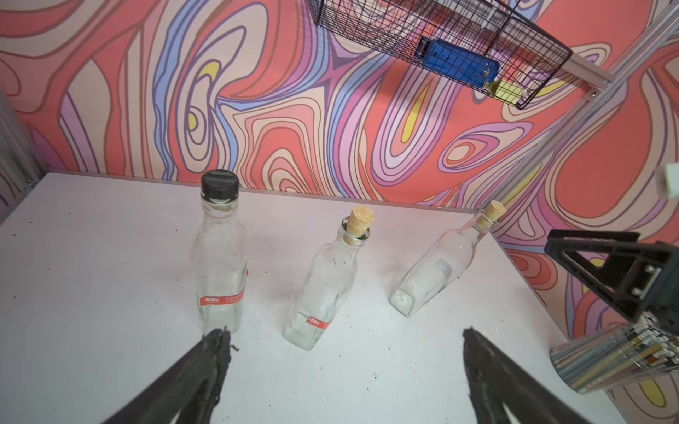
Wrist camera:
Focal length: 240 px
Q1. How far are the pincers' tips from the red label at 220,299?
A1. ~237 millimeters.

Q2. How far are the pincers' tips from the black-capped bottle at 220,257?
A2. ~188 millimeters.

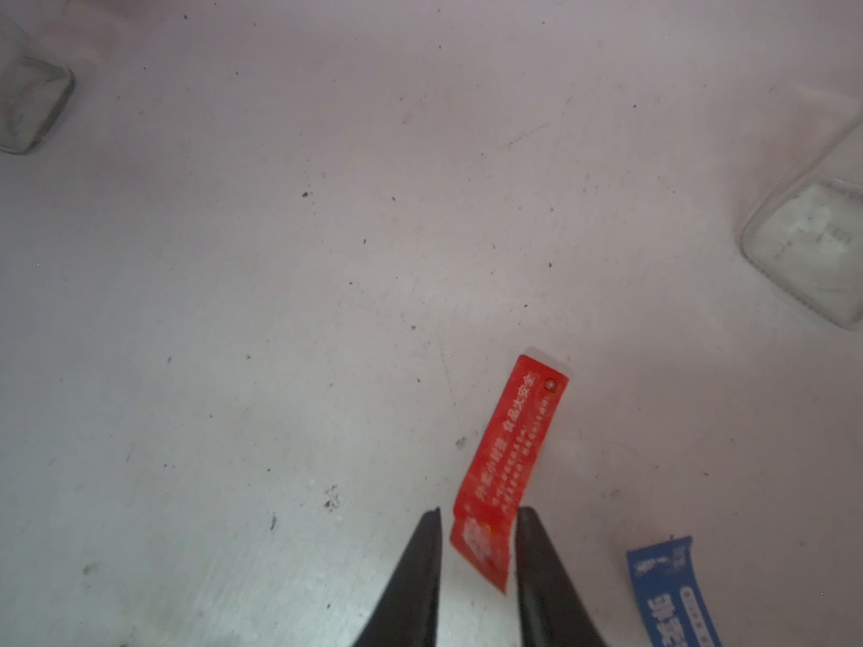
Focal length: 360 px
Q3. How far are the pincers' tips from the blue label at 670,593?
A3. ~75 millimeters.

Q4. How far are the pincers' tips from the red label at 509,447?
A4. ~41 millimeters.

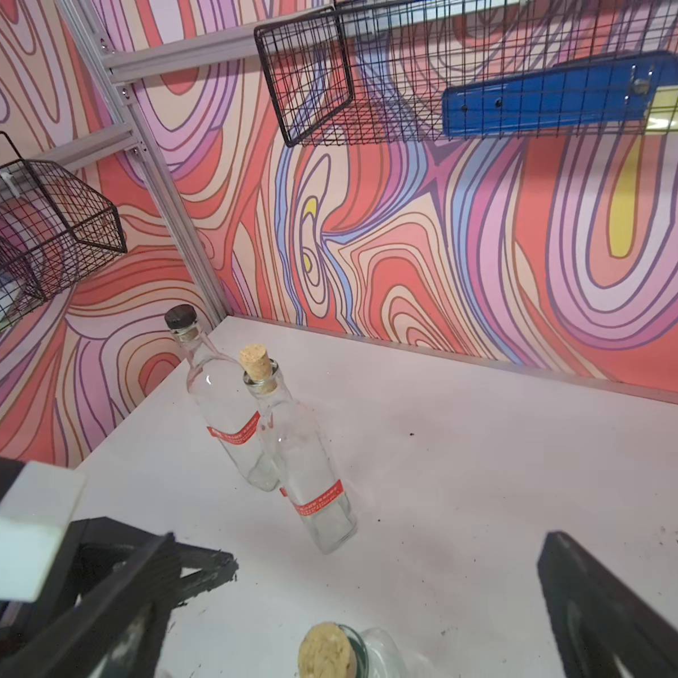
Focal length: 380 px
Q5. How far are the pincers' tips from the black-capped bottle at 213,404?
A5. ~374 millimeters.

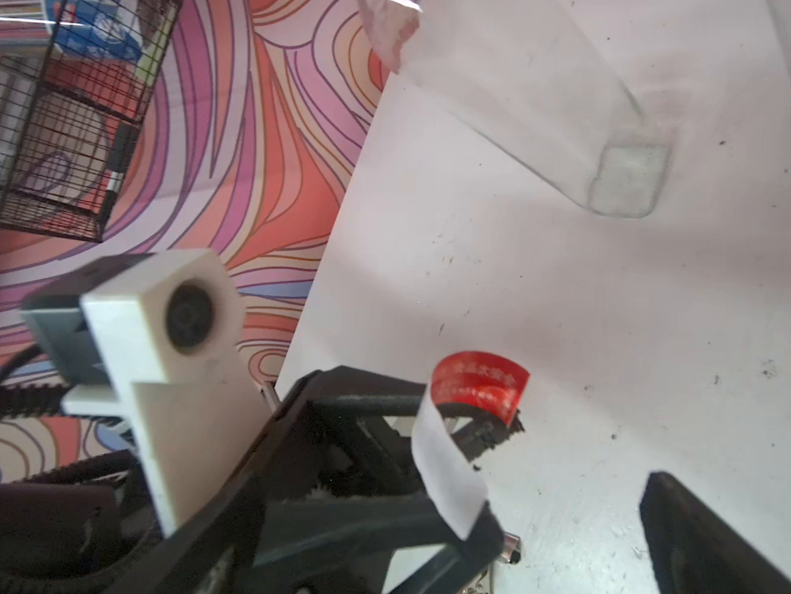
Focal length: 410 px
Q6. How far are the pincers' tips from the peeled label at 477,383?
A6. ~55 millimeters.

